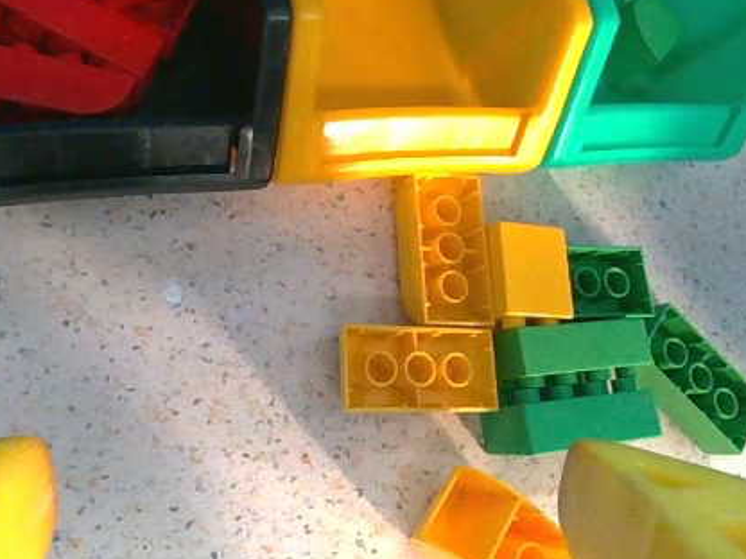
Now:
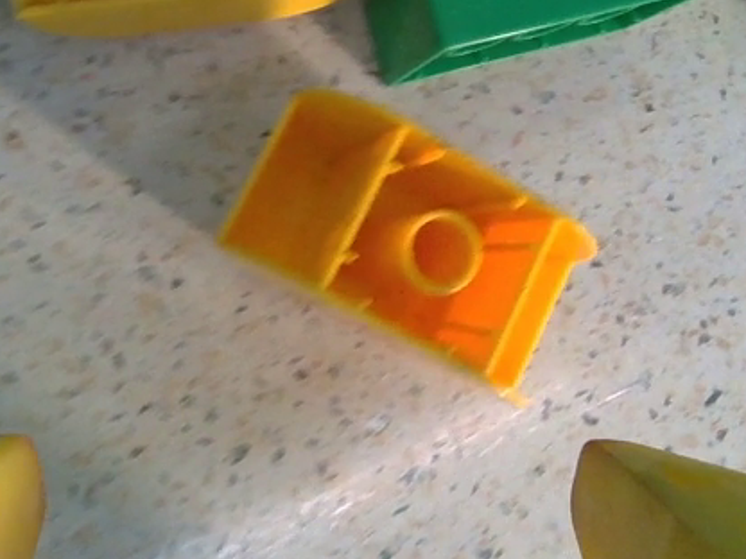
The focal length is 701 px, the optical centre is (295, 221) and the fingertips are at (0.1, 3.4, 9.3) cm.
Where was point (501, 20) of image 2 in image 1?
[558, 443]
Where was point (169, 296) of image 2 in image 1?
[369, 558]
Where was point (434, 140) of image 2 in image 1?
[532, 507]
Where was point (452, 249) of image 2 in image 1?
out of view
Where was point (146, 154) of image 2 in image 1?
[366, 475]
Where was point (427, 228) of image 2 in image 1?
[526, 550]
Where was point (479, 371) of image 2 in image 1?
out of view
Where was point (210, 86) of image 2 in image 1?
[401, 442]
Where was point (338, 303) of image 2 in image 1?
out of view
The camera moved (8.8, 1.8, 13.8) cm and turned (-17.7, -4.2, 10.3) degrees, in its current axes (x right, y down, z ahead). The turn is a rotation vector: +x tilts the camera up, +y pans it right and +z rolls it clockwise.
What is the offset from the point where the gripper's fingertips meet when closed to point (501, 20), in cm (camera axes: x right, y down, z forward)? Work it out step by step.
Same point in image 1: (558, 443)
Lens distortion: small
Without the rotation = (558, 443) rotated by (17.7, 4.2, -10.3) degrees = (623, 170)
Disparity in y = 170 - 20 = 150 px
Pixels from centre = 170 - 221 = -51 px
Depth = (focal length × move down - pixels from centre × move ahead) / disparity = (701 × 1.8 - (-51) × 13.8) / 150 = (1261.8 - (-703.8)) / 150 = 1965.6 / 150 = 13.1 cm
Right of the camera = (x - centre x) × depth / focal length = (501 - 295) × 13.1 / 701 = 3.8 cm
Down from the camera = (y - centre y) × depth / focal length = (20 - 221) × 13.1 / 701 = -3.8 cm
Offset = (right, down, depth) - fingertips = (3.8, -3.8, 13.1) - (0.1, 3.4, 9.3) = (3.7, -7.2, 3.8) cm
Would closing now pinch that exact spot? no
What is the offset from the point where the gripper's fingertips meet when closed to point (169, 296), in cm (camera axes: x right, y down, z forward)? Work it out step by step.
Same point in image 1: (369, 558)
Lens distortion: small
Without the rotation = (369, 558) rotated by (17.7, 4.2, -10.3) degrees = (449, 302)
Disparity in x = 449 - 169 = 280 px
Pixels from centre = 449 - 295 = 154 px
Depth = (focal length × move right - pixels from centre × move ahead) / disparity = (701 × 8.8 - 154 × 13.8) / 280 = (6168.8 - 2125.2) / 280 = 4043.6 / 280 = 14.4 cm
Right of the camera = (x - centre x) × depth / focal length = (169 - 295) × 14.4 / 701 = -2.6 cm
Down from the camera = (y - centre y) × depth / focal length = (296 - 221) × 14.4 / 701 = 1.5 cm
Offset = (right, down, depth) - fingertips = (-2.6, 1.5, 14.4) - (0.1, 3.4, 9.3) = (-2.7, -1.9, 5.1) cm
Would closing now pinch that exact spot? no
